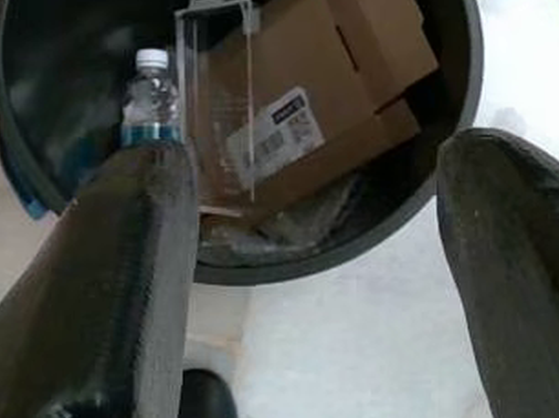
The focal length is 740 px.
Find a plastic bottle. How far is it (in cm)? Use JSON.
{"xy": [152, 97], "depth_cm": 64.2}
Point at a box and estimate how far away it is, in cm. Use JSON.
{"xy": [338, 48], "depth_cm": 53.6}
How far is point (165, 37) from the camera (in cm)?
65.6
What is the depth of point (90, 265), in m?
0.066
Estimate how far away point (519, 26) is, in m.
0.738
